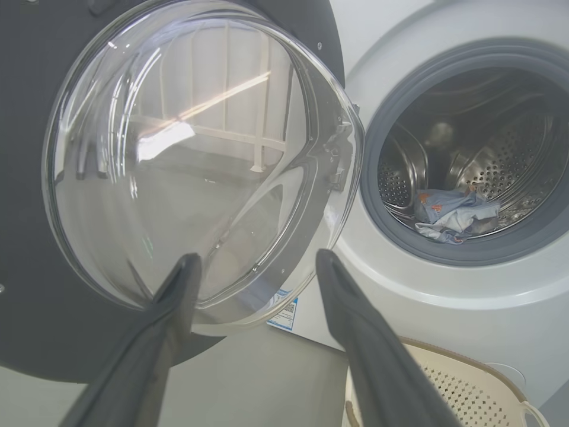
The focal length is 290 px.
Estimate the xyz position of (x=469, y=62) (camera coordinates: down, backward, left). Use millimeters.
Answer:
(-195, -373, -240)

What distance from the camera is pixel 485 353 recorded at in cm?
52.8

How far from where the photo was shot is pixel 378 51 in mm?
395

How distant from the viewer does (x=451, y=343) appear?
541 millimetres

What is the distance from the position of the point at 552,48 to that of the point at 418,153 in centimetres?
40.0

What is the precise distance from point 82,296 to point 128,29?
0.558 feet

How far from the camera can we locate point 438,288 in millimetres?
524

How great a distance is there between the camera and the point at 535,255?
1.490 feet

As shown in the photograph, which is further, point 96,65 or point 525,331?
point 525,331

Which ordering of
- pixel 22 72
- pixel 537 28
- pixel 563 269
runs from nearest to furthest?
1. pixel 22 72
2. pixel 537 28
3. pixel 563 269

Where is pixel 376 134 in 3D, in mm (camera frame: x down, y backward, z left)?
(-120, -444, -140)

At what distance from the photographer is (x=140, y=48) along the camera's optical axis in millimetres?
155

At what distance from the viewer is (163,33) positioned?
0.160m

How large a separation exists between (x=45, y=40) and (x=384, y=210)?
1.547ft

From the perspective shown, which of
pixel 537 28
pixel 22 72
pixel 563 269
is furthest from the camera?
pixel 563 269

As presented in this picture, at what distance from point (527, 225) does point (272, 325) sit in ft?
1.712

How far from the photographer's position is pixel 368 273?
54.0 cm

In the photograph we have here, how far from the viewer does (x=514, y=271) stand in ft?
1.554

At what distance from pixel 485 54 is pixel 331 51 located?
0.206 meters

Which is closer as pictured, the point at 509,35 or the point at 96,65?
the point at 96,65

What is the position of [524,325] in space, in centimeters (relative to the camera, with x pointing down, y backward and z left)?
(18.5, -48.6, -39.6)

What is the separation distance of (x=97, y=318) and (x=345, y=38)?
16.67 inches

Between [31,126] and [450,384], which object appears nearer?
[31,126]
